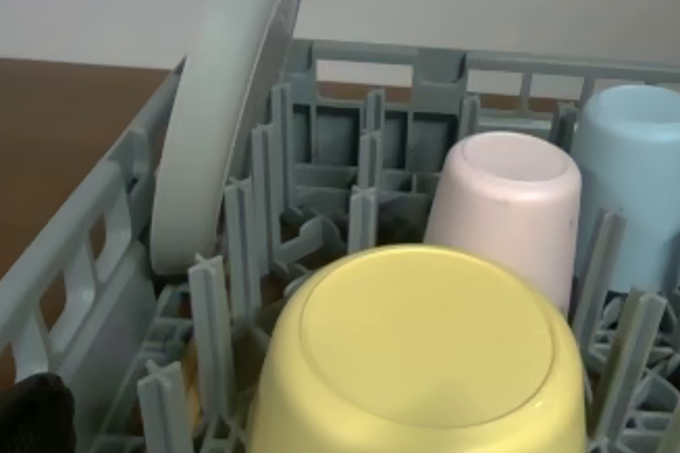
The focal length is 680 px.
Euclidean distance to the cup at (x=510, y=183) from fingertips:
0.183 m
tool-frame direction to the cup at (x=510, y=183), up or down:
down
